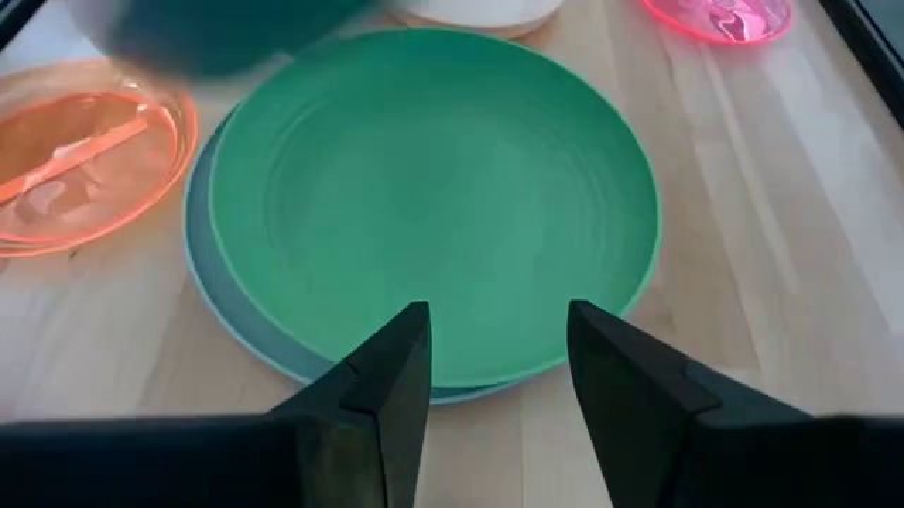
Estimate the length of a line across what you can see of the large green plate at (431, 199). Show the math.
True size ≈ 26.6 cm
Opposite edges: (192, 176), (656, 251)
Apparent size = √((656 − 192)² + (251 − 176)²) = 470 px
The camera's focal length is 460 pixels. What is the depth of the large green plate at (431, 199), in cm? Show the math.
Distance = focal length × true size / apparent size = 460 × 26.6 / 470 = 26.0 cm
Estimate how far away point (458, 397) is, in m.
0.215
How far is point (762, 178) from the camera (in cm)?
33.6
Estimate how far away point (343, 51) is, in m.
0.304
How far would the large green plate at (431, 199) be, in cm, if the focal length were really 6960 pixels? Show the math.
Distance = focal length × true size / apparent size = 6960 × 26.6 / 470 = 393.9 cm
